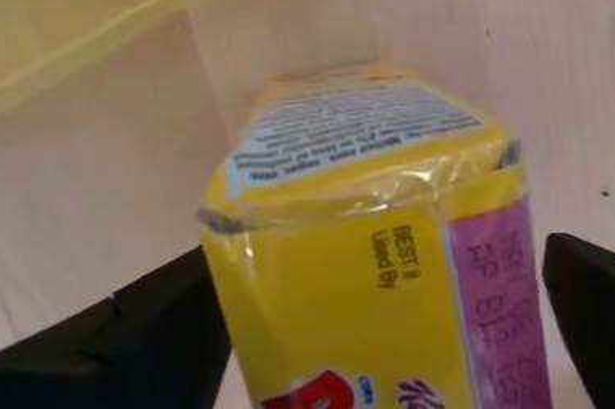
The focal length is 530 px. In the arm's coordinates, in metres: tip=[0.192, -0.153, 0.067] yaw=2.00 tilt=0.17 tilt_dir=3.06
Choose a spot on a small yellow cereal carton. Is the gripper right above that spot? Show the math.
Small yellow cereal carton: at (371, 282)
Where the gripper would land: (403, 257)
Gap right in the picture ~ -0.013 m
Gap up in the picture ~ 0.013 m (measured in the arm's xy plane; from this camera angle, the point appears below the landing spot)
Picture right, in the arm's axes = (cos(yaw), sin(yaw)) = (cos(2.00), sin(2.00)) = (-0.416, 0.909)
Picture up, in the arm's axes = (-sin(yaw), cos(yaw)) = (-0.909, -0.416)
Move = gap right * picture right + gap up * picture up = -0.013 * (-0.416, 0.909) + 0.013 * (-0.909, -0.416) = (-0.006, -0.017) m
New position = tip + move = (0.192, -0.153) + (-0.006, -0.017) = (0.186, -0.170) m
Length of the move = sqrt((-0.006)**2 + (-0.017)**2) = 0.018 m
Lined up (within 0.02 m)? 0.018 < 0.02, so yes
